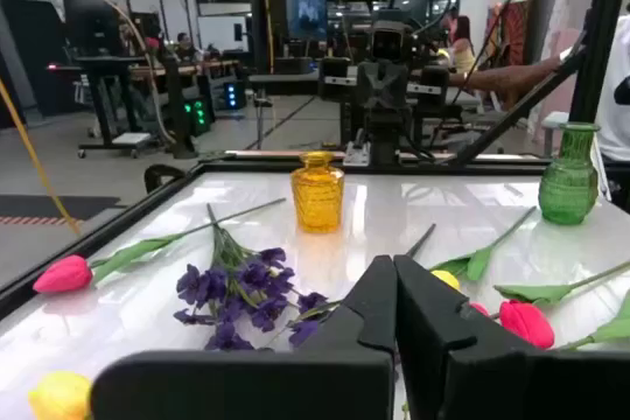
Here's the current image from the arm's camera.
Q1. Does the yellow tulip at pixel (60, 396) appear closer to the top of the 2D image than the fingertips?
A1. No.

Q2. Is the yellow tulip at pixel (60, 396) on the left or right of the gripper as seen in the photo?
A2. Left.

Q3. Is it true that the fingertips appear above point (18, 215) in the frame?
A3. No.

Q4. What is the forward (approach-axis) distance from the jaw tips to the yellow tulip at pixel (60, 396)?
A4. About 8.3 centimetres.

